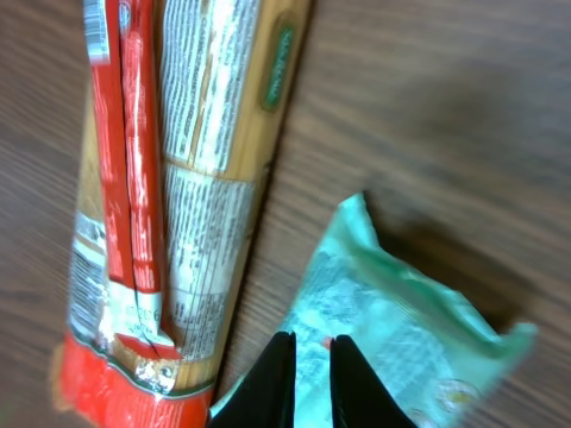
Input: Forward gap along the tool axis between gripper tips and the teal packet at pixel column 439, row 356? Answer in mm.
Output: 23 mm
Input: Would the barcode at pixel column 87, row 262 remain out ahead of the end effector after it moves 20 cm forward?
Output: No
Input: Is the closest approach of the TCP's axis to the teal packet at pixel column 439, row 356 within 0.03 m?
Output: No
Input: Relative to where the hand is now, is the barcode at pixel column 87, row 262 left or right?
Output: Left
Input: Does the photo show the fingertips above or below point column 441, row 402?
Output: Above
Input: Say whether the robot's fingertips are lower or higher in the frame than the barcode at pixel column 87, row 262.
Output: Lower
